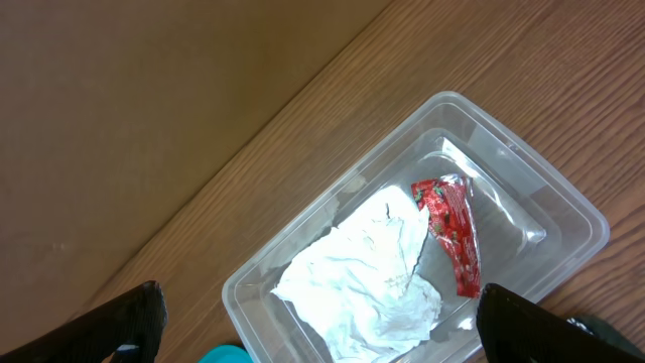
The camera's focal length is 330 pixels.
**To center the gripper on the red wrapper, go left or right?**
Right.

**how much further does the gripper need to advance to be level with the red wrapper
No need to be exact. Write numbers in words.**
Two hundred fifty-nine millimetres.

